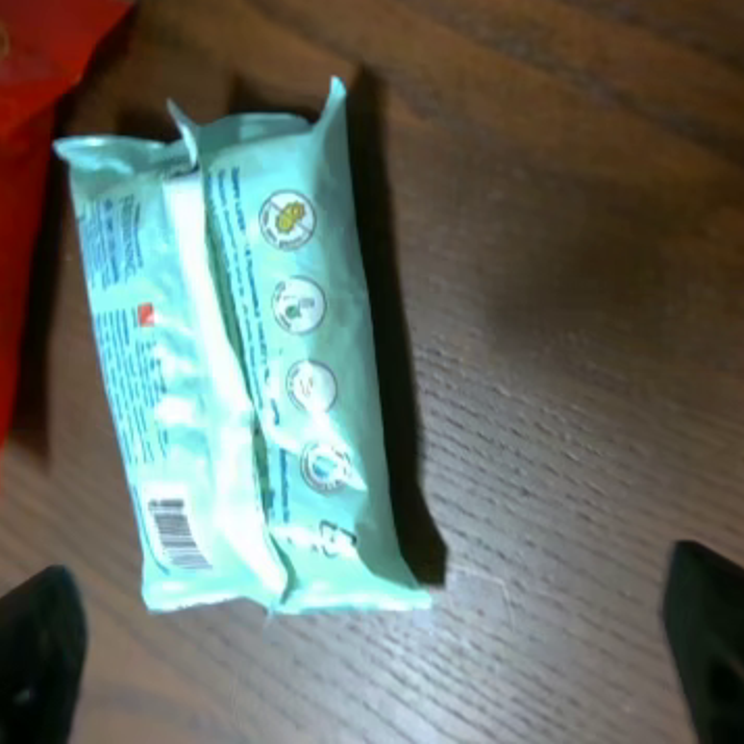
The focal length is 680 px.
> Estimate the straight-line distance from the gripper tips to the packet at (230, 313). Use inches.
3.3 inches
